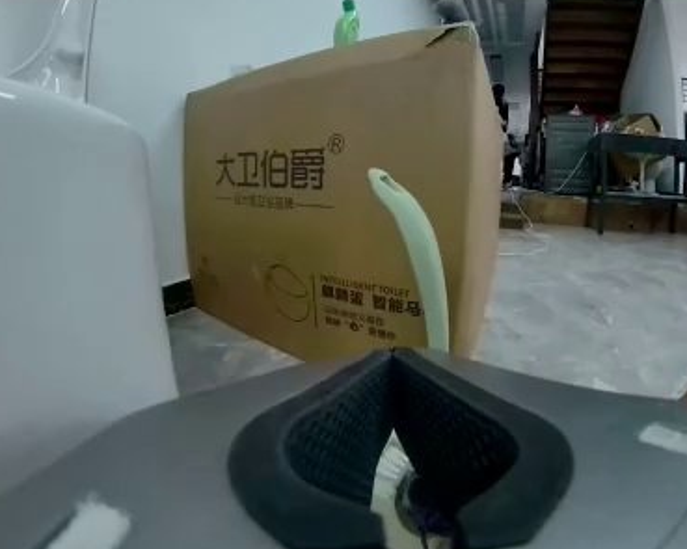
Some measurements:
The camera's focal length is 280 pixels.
Q1. How far is it from the spot at pixel column 308, row 341 over to the spot at pixel column 356, row 160? Measure in cm. No need to be exact.
A1. The vector from the spot at pixel column 308, row 341 to the spot at pixel column 356, row 160 has a length of 39 cm.

Q2. How far does the spot at pixel column 468, row 0 lie from the point of view of this shot? Measure in cm. No need to be exact.
A2. From the lens, the spot at pixel column 468, row 0 is about 194 cm away.

Q3. Next: the spot at pixel column 317, row 205 or the spot at pixel column 308, row 341, which is closer to the camera?
A3. For the spot at pixel column 317, row 205 versus the spot at pixel column 308, row 341, closer to the camera is the spot at pixel column 317, row 205.

Q4. distance from the spot at pixel column 468, row 0 to the spot at pixel column 317, row 205? Measure in cm. No need to be exact.
A4. Between the spot at pixel column 468, row 0 and the spot at pixel column 317, row 205, the distance is 346 cm.

Q5. Is the gap between the camera and the spot at pixel column 246, row 105 smaller than 20 cm? (yes/no)
A5. No.

Q6. Which lies at the greater depth: the spot at pixel column 417, row 84 or the spot at pixel column 356, row 160?
A6. From the camera's viewpoint, the farther of the spot at pixel column 417, row 84 and the spot at pixel column 356, row 160 is the spot at pixel column 356, row 160.

Q7. Estimate the distance between the camera and the spot at pixel column 535, row 235. Measure in cm. No need to be exact.
A7. From the lens, the spot at pixel column 535, row 235 is about 178 cm away.

